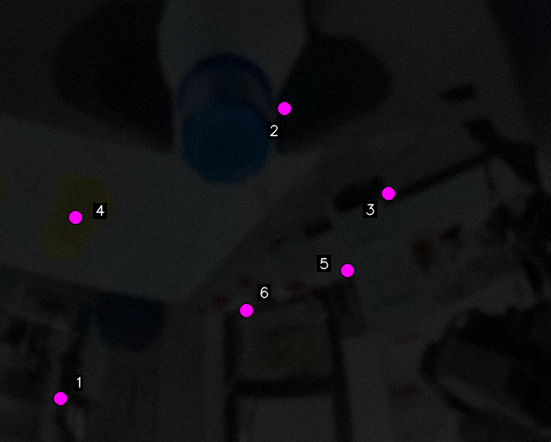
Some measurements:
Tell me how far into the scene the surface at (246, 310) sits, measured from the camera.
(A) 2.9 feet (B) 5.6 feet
(B)
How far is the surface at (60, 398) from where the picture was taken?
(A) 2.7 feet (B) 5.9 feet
(B)
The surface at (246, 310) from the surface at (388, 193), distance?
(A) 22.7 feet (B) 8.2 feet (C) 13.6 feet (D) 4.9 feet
(D)
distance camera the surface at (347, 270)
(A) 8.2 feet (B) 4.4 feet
(B)
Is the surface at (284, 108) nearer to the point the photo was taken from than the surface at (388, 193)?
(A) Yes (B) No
(A)
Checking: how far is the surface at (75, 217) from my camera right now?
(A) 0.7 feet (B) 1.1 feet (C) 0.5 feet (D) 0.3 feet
(C)
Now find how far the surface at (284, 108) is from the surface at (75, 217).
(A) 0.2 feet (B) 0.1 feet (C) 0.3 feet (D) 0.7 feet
(D)
